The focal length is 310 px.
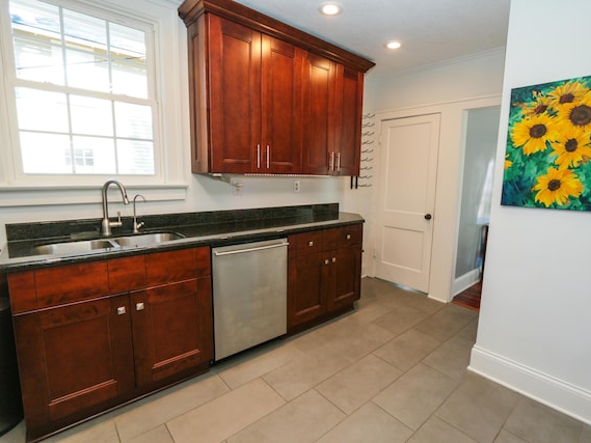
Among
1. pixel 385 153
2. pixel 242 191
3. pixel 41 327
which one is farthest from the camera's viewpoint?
pixel 385 153

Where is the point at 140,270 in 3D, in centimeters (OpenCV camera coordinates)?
(-88, 28, 182)

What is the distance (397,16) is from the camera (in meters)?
2.28

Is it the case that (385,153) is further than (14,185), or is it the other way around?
(385,153)

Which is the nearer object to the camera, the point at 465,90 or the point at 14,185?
the point at 14,185

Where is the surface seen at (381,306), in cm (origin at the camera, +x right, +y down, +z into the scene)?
(91, 89, 323)

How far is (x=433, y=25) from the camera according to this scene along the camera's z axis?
7.87ft

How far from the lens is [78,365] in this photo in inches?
67.0

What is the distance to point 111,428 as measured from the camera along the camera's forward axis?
172 cm

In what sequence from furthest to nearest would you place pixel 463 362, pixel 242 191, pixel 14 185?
pixel 242 191 > pixel 463 362 > pixel 14 185

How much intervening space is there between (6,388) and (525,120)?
3297 mm

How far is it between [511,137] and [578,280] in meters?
0.94

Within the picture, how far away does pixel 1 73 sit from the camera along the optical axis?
1860 mm

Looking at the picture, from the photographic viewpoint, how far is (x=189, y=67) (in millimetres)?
2370

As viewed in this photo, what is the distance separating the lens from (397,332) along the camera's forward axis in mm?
2711

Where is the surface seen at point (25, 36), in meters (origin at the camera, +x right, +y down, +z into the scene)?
(-1.60, -1.10, 1.93)

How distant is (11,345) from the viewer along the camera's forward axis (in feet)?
5.70

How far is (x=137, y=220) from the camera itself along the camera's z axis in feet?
7.54

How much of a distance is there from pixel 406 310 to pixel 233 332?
183 cm

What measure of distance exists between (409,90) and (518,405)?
3079 millimetres

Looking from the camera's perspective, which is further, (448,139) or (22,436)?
(448,139)

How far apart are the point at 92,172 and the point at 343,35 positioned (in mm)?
2230

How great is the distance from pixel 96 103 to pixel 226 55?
0.94 m
